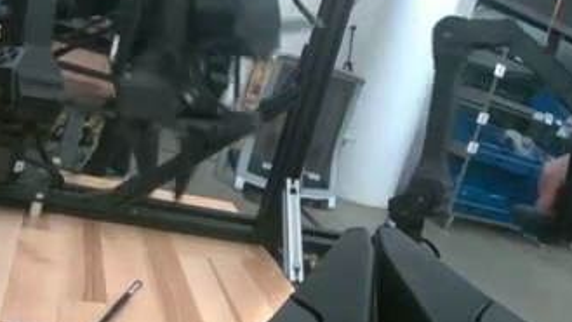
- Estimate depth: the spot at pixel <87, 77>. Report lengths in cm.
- Approximately 200cm.
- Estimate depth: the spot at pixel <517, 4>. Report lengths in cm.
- Approximately 462cm.
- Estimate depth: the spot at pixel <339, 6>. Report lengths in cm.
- Approximately 75cm.
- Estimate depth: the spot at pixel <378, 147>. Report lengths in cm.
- Approximately 413cm.
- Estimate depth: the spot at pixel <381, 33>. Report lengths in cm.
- Approximately 408cm.
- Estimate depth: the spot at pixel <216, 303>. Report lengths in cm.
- Approximately 61cm.
